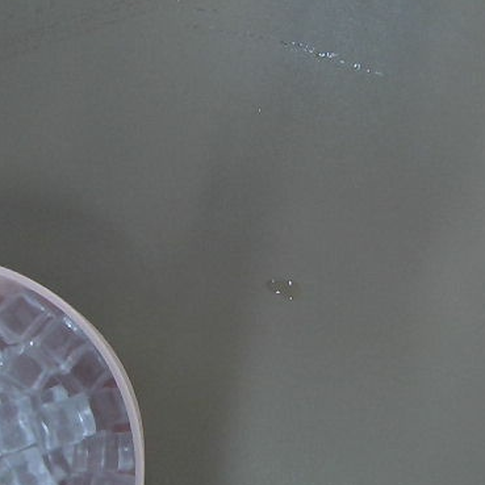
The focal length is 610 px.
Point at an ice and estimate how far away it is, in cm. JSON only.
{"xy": [67, 421], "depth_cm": 31.2}
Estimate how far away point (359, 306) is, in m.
0.38
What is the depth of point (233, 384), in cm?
37.3
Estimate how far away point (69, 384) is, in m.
0.31
